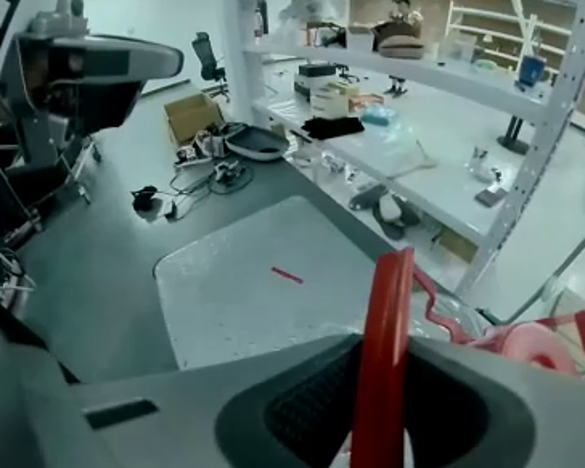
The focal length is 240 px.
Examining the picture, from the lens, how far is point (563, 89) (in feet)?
0.761

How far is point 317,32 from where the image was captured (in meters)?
0.911

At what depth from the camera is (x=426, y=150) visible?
96.3 cm

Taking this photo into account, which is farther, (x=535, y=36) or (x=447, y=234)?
(x=535, y=36)

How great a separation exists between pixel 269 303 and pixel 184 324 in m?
0.267

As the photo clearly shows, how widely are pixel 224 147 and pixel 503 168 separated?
1.749 m

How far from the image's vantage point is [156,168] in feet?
6.278

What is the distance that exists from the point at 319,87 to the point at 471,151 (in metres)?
1.156

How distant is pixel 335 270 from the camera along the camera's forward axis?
765 mm

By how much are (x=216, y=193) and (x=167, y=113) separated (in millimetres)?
1308

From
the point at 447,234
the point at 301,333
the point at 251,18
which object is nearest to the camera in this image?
the point at 301,333

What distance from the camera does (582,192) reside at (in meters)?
1.310

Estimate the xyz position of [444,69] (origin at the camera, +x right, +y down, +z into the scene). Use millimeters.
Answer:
(387, -465, 495)

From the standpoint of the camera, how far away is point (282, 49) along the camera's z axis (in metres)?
1.128

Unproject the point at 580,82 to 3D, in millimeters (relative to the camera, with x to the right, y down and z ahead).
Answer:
(540, -314, 200)

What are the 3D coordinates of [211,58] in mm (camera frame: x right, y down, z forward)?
(-1613, -2963, 3839)

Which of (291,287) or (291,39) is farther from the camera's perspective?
(291,39)

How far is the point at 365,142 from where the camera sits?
3.525ft

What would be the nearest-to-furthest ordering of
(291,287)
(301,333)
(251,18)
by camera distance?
(301,333) < (291,287) < (251,18)

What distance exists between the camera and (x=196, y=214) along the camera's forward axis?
4.594ft

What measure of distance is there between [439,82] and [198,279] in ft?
3.121

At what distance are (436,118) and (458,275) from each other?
110.92 inches

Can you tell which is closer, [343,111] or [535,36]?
[343,111]
